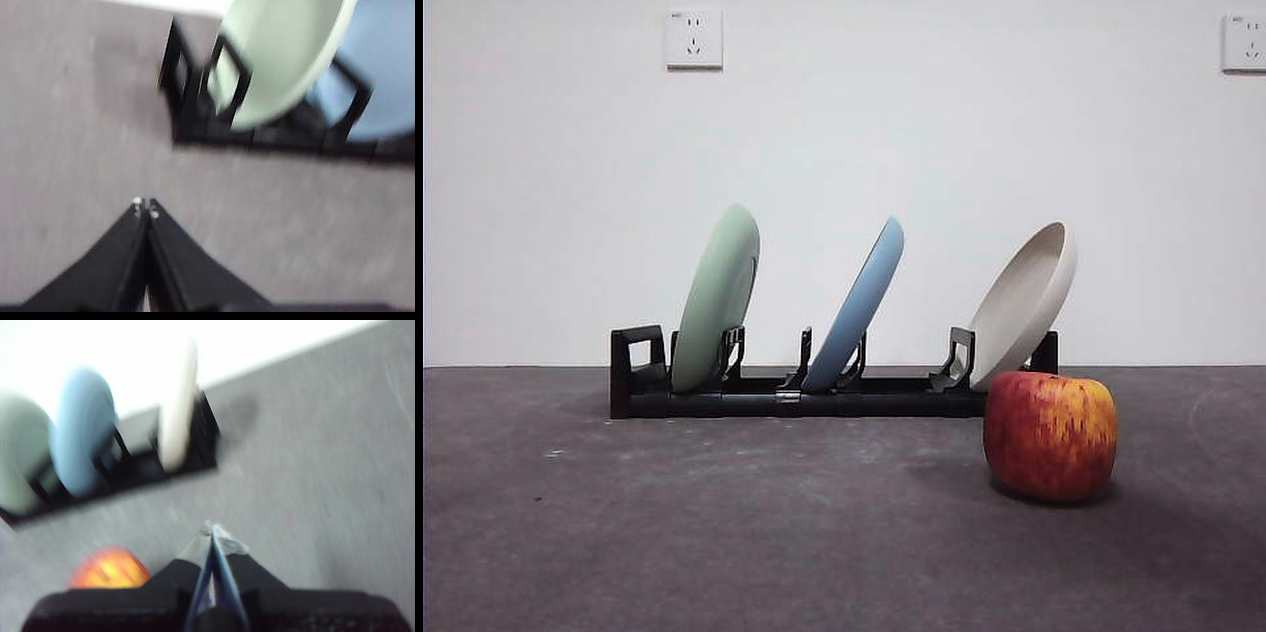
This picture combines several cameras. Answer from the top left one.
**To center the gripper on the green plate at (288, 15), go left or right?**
Right

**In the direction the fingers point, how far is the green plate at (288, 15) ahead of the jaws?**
35.8 centimetres

